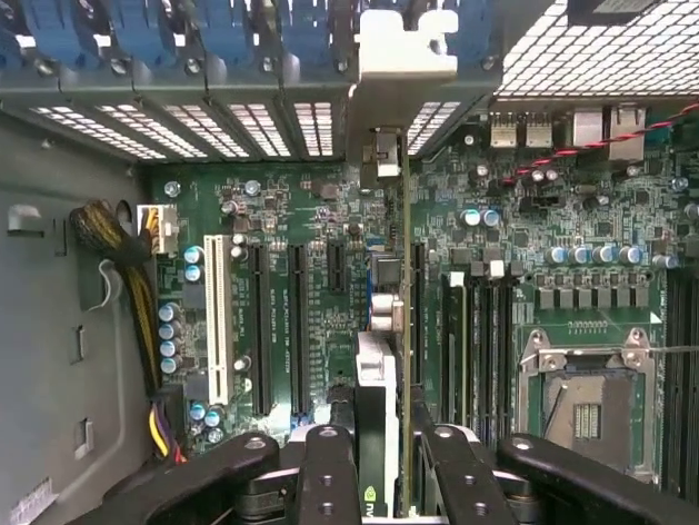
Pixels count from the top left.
Ranking the spot at (281, 369) and the spot at (580, 472) by depth, the farther comes out as the spot at (281, 369).
In camera coordinates, the spot at (288, 98) has a depth of 131 mm.
In this image, the depth of the spot at (462, 127) is roughly 221 mm.
